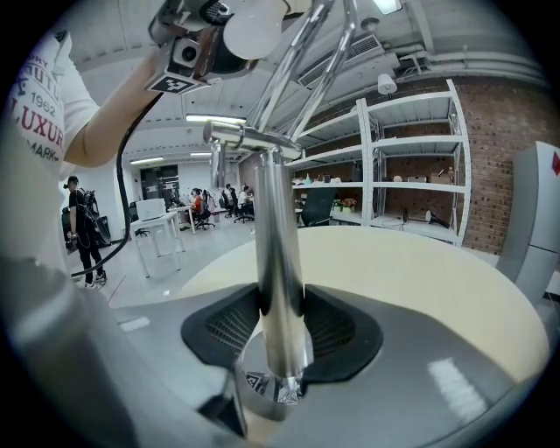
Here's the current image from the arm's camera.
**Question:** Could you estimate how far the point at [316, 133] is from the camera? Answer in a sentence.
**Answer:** The distance from the camera to the point at [316, 133] is 5.5 ft.

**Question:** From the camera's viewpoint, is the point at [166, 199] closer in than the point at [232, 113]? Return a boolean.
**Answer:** false

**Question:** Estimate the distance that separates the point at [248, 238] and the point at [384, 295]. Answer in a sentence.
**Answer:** From the point at [248, 238] to the point at [384, 295] it is 8.4 ft.

